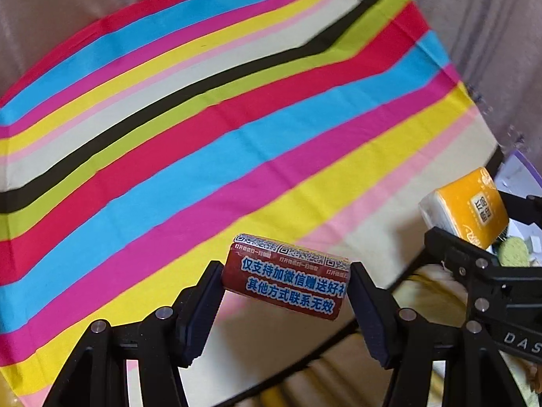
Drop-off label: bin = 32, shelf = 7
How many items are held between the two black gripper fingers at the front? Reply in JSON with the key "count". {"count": 1}
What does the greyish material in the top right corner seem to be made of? Fabric
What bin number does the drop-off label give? Bin 32
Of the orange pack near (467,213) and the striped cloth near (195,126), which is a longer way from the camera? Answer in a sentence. The striped cloth is further away.
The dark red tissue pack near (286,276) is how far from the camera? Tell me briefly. Somewhere near 10.5 centimetres.
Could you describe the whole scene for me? A black gripper holds a small dark red packet with blue and white Chinese lettering above a surface with bright, multicoloured stripes. To the right, a yellow-orange and white packet with a square code sits by another black gripper part, with a few other items partly in view behind it. Greyish, curtain-like fabric shows in the upper corners.
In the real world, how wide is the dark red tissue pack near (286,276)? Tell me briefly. About 2.9 centimetres.
